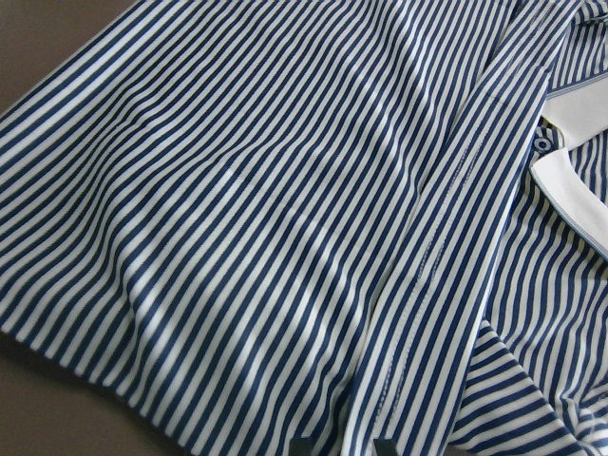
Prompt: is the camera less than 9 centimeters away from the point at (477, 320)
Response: no

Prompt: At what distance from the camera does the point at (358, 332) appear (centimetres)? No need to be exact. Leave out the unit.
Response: 20

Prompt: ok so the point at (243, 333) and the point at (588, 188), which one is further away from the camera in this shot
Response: point at (588, 188)

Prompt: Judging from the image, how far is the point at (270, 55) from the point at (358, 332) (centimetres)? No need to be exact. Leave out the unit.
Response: 18

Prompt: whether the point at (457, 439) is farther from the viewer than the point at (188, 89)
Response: no

